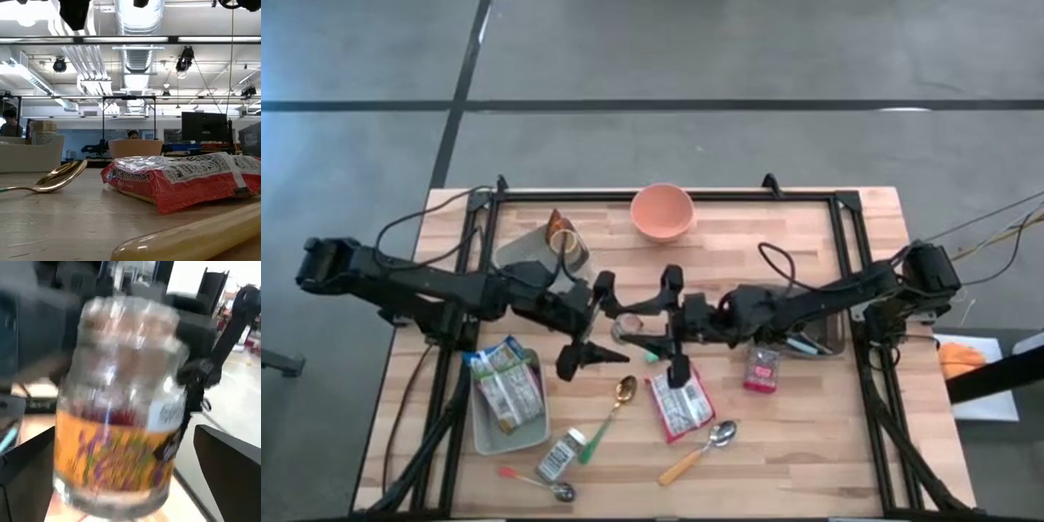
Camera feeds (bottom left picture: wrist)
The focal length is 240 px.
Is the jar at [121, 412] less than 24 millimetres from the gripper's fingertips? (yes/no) No.
